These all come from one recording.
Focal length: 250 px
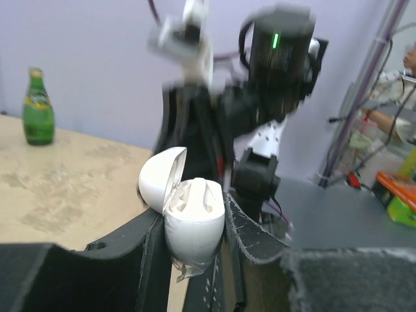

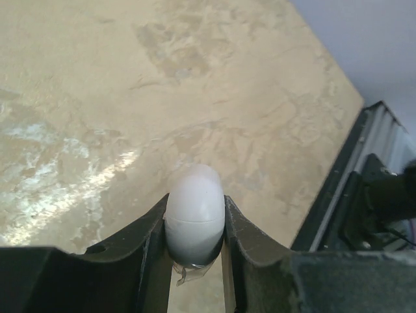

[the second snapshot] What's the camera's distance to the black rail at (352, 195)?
approximately 0.363 meters
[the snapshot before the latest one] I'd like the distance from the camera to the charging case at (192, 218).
approximately 0.093 meters
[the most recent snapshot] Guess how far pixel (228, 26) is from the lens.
approximately 0.370 meters
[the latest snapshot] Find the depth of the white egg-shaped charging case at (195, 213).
approximately 0.094 meters
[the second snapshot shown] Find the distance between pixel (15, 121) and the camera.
approximately 0.185 meters
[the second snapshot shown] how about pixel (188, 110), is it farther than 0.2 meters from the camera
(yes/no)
yes
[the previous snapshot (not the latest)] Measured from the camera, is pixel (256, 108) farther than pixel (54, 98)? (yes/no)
no
